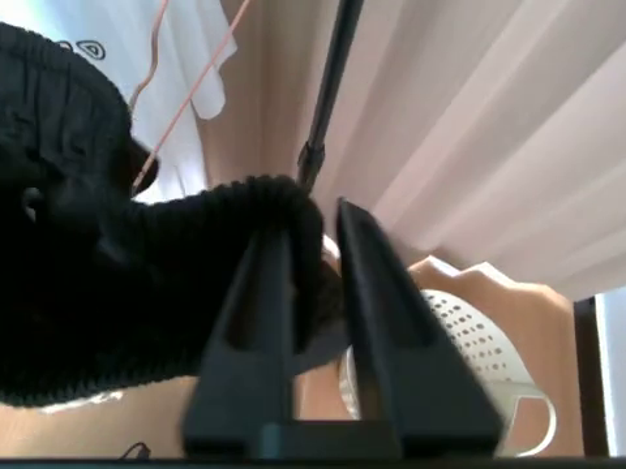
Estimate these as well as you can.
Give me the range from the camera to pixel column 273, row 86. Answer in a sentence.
The range from the camera to pixel column 273, row 86 is 830mm.

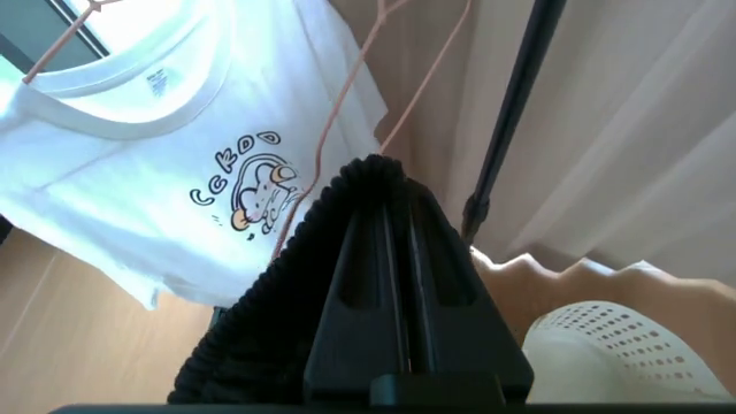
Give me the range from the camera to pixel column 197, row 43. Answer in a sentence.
The range from the camera to pixel column 197, row 43 is 397mm.

